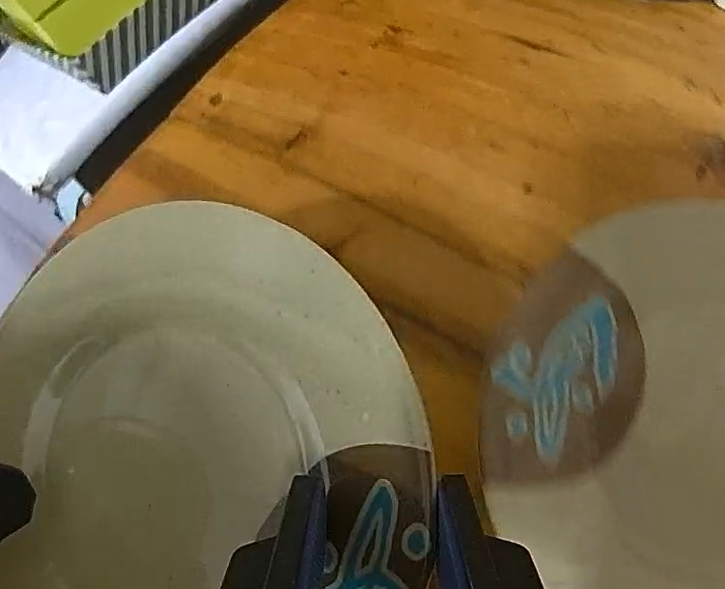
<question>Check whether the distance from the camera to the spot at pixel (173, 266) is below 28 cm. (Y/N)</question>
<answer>Y.</answer>
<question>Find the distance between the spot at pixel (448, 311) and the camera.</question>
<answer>21.1 cm.</answer>
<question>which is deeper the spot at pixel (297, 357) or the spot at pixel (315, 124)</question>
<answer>The spot at pixel (315, 124).</answer>
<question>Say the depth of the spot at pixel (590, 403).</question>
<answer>16.8 cm.</answer>
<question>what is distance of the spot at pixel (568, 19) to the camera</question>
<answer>27.1 cm.</answer>
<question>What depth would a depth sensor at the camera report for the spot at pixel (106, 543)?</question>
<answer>14.6 cm.</answer>
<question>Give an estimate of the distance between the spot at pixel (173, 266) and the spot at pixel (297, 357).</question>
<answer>4.5 cm.</answer>
